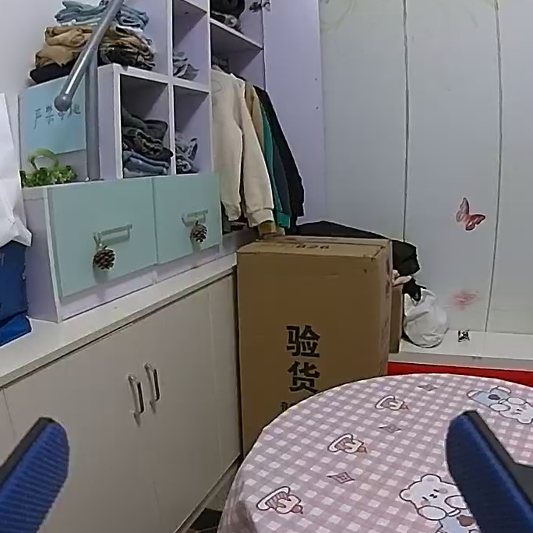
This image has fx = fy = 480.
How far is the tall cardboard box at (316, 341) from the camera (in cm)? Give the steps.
Actual size ≈ 47.5 cm
Opposite edges: (239, 344), (389, 340)
Size in pixels = √((389 − 239)² + (344 − 340)²) = 150 px
Depth = focal length × actual size / size in pixels = 480 × 47.5 / 150 = 152.0 cm
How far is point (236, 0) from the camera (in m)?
1.768
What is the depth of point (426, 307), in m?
1.801
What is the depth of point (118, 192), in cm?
112.6
